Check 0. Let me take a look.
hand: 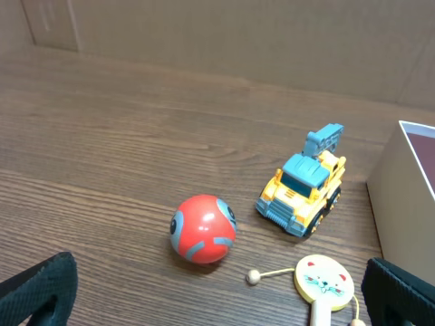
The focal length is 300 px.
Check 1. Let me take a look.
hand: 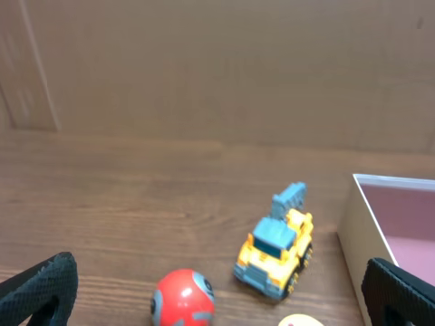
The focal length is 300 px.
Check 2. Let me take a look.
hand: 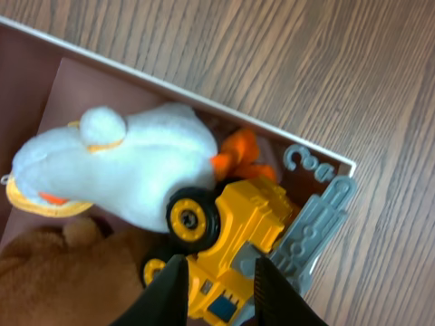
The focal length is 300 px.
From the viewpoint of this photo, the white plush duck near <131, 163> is 16.5 centimetres away.
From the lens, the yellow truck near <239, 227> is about 15.6 centimetres away.
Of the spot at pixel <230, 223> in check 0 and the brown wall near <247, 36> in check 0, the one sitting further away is the brown wall near <247, 36> in check 0.
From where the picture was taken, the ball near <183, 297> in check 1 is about 24.8 centimetres away.
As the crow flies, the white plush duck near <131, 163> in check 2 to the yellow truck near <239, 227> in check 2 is 6.9 centimetres.
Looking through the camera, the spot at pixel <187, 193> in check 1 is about 47.6 centimetres away.
